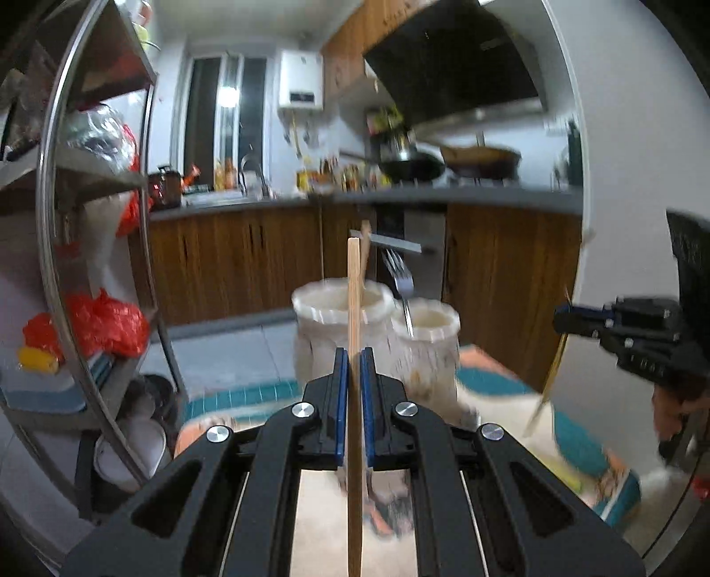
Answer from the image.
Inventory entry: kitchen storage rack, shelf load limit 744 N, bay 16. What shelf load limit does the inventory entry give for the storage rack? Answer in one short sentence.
The entry gives a shelf load limit of 744 N.
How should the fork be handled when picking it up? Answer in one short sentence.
Grip it firmly and lift it straight up so the container doesn't tip.
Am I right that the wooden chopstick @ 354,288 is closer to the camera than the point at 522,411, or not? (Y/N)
Y.
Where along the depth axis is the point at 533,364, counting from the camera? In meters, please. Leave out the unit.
0.506
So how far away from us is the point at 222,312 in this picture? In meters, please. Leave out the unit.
1.535
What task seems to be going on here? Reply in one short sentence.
Utensils seem to be getting sorted into the two pale containers.
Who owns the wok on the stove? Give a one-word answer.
Unknown
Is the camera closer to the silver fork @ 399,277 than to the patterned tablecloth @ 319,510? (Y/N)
N.
